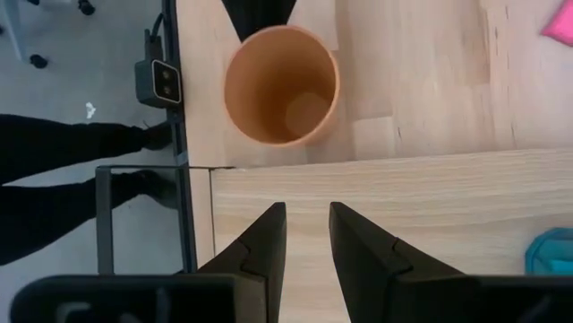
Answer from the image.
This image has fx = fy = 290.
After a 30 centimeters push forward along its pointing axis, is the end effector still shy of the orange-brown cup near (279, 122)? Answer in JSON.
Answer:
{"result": false}
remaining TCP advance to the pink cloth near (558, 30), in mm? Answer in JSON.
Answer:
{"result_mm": 195}
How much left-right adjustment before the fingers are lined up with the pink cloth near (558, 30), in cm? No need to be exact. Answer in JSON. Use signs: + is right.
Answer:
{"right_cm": 24}
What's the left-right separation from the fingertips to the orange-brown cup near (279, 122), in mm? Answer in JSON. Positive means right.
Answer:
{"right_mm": -17}
